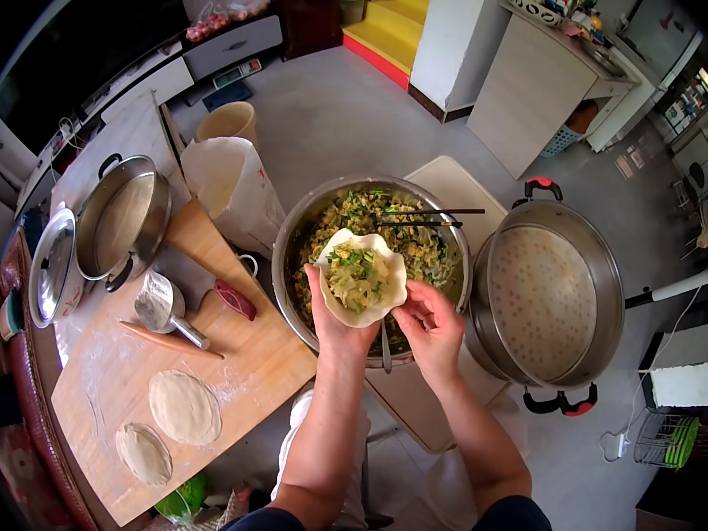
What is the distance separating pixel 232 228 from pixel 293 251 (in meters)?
0.30

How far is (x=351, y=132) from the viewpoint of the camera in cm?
123.2

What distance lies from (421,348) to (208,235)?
48.4 centimetres

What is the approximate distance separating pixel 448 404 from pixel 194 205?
0.65m

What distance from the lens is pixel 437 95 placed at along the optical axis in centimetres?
110.3

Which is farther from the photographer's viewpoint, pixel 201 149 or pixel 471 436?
pixel 201 149

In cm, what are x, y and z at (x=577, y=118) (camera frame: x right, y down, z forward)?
(104.6, -72.0, 81.4)

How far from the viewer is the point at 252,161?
606 millimetres

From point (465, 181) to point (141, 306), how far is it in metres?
0.81

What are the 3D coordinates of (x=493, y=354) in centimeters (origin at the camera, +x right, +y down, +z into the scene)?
(23.4, 14.8, 39.6)

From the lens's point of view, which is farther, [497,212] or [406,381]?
[497,212]

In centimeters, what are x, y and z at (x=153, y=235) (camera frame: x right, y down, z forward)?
(-47.2, -7.6, 51.2)

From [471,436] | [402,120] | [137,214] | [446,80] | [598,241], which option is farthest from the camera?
[402,120]

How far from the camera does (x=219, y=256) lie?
515 millimetres

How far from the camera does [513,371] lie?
0.39 m

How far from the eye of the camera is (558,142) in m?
1.01

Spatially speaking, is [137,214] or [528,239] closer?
[528,239]

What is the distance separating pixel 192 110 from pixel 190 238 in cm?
132.1

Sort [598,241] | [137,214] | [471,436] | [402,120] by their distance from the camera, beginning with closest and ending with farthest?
[471,436], [598,241], [137,214], [402,120]

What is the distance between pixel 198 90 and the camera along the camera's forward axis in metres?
1.29

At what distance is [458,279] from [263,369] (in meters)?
0.38

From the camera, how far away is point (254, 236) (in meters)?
0.75

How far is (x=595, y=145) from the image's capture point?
116.8 cm
